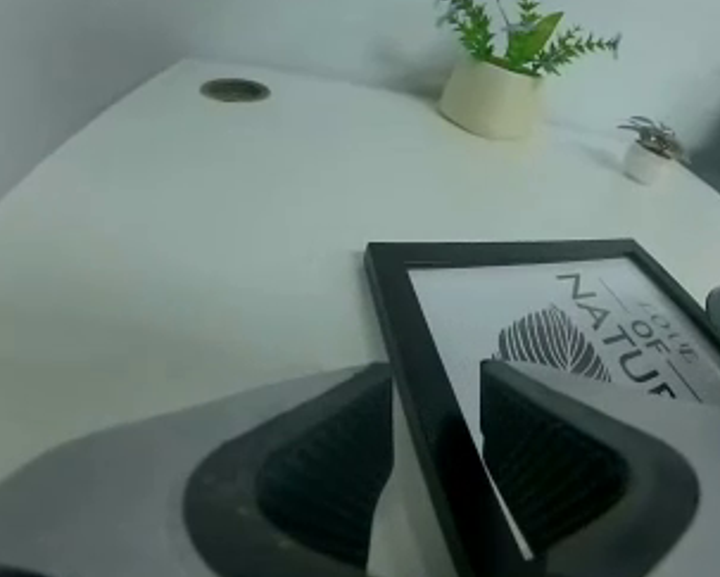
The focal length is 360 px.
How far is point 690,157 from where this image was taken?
0.52 meters

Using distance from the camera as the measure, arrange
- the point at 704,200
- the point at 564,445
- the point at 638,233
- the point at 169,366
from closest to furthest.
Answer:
the point at 564,445
the point at 169,366
the point at 638,233
the point at 704,200

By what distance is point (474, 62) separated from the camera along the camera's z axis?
0.31m

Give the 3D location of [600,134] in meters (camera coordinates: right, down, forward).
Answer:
(0.397, -0.243, 0.470)

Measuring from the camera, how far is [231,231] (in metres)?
0.19

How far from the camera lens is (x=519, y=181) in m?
0.29

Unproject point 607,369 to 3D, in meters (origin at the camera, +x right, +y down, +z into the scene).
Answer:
(0.108, 0.042, 0.141)

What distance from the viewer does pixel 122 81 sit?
387 mm

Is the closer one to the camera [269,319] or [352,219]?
[269,319]

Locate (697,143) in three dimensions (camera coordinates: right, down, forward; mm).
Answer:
(693, -261, 495)

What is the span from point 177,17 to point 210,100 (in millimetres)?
169

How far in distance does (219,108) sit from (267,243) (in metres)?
0.18

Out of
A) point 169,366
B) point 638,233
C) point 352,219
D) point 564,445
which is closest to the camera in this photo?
point 564,445

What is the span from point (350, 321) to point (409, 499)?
7.4cm

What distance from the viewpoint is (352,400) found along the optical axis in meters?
0.10

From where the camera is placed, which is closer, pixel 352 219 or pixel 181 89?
pixel 352 219

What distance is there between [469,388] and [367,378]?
0.05 m

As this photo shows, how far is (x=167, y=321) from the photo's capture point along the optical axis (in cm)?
14.5

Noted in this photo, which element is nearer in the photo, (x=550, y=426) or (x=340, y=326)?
(x=550, y=426)

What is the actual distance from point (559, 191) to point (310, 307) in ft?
0.84

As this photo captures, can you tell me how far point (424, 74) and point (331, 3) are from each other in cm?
15.0

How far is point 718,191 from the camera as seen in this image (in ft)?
1.94

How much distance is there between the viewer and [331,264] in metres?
0.18
